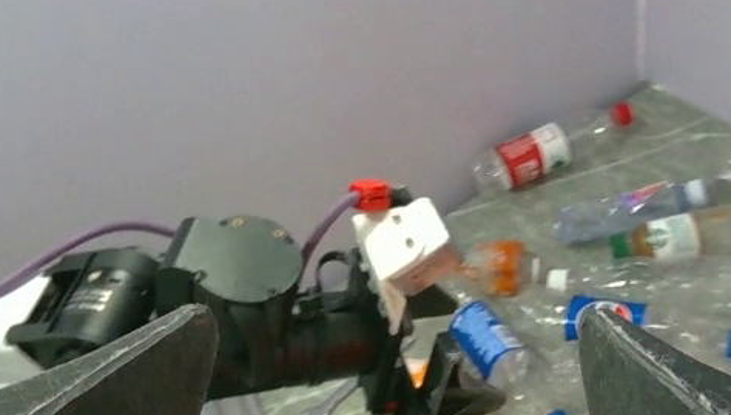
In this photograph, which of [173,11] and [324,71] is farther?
[324,71]

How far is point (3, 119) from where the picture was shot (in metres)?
0.667

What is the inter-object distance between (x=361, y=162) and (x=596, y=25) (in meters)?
0.382

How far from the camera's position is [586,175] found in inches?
34.83

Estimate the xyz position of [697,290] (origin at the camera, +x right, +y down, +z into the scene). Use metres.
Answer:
(0.340, 0.085, 0.653)

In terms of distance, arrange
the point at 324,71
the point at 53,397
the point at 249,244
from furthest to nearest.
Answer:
1. the point at 324,71
2. the point at 249,244
3. the point at 53,397

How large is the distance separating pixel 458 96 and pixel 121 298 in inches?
23.08

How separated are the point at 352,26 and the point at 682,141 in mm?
462

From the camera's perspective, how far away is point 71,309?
38.1 centimetres

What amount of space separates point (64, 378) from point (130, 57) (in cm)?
63.7

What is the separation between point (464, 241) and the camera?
0.878 meters

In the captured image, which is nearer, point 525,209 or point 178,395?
point 178,395

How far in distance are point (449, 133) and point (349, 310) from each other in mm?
520

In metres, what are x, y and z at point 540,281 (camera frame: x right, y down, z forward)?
(0.206, 0.087, 0.769)

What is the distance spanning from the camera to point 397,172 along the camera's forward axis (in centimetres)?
88.7

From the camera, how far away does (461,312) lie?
2.377ft

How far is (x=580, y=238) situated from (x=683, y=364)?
2.381ft

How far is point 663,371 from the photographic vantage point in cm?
9.7

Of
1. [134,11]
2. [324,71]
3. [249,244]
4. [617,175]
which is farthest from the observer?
[617,175]

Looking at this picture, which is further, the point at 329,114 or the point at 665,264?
the point at 329,114

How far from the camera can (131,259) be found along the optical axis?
40.6 cm

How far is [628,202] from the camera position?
0.787 metres

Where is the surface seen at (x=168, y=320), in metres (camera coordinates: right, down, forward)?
(-0.038, 0.022, 0.133)
